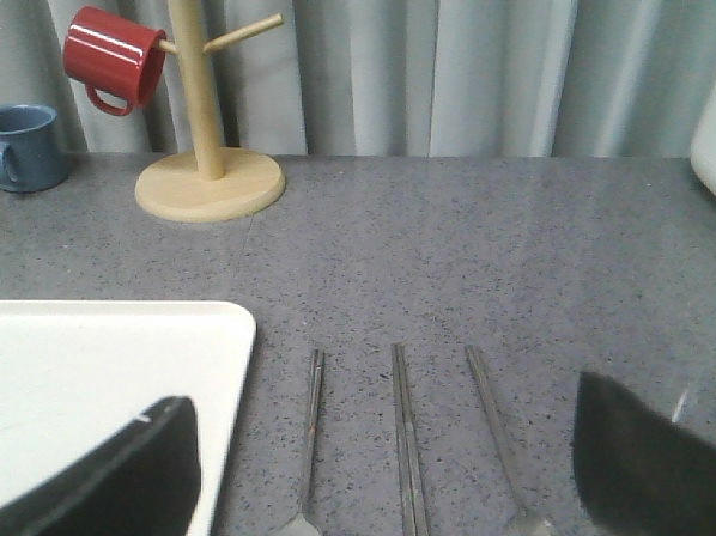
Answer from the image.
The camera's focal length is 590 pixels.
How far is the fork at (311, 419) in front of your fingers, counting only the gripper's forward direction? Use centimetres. 21.6 cm.
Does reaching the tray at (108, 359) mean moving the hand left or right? Left.
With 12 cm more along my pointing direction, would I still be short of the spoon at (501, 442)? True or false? True.
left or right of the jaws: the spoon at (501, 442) Right.
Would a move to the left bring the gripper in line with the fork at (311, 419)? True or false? True.
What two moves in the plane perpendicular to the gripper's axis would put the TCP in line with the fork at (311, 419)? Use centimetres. Left: 4.7 cm / down: 14.4 cm.
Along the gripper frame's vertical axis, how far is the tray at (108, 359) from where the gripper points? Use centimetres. Down: 12.8 cm.
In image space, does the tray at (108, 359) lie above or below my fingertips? Above.
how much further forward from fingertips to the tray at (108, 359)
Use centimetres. 26.2 cm.
